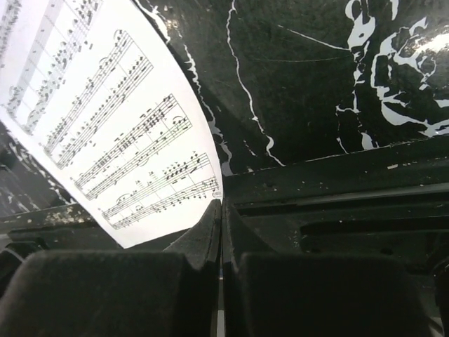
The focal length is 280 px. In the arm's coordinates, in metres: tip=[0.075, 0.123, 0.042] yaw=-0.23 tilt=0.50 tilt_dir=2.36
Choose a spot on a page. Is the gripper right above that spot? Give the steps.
Page: at (99, 101)
Going straight down, the gripper lands at: (245, 174)
Gap right in the picture ~ -0.112 m
Gap up in the picture ~ 0.030 m
Picture right, in the arm's axes = (cos(yaw), sin(yaw)) = (cos(-0.23), sin(-0.23)) = (0.974, -0.228)
Picture up, in the arm's axes = (-sin(yaw), cos(yaw)) = (0.228, 0.974)
Move = gap right * picture right + gap up * picture up = -0.112 * (0.974, -0.228) + 0.030 * (0.228, 0.974) = (-0.102, 0.055) m
New position = tip + move = (0.075, 0.123) + (-0.102, 0.055) = (-0.027, 0.178) m
Distance to move = sqrt((-0.102)**2 + 0.055**2) = 0.116 m
Lined up (within 0.02 m)? 0.116 >= 0.02, so no
